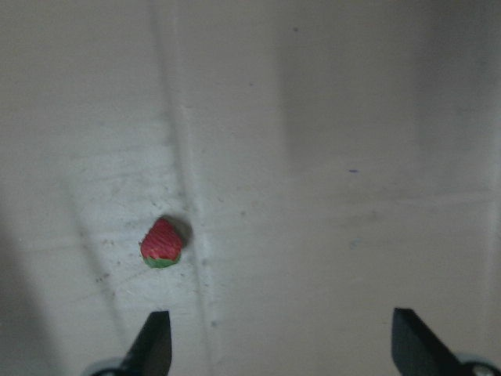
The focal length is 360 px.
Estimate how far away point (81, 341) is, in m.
0.314
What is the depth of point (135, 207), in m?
0.288
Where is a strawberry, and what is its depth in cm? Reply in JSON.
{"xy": [162, 244], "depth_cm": 27.9}
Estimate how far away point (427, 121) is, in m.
0.273
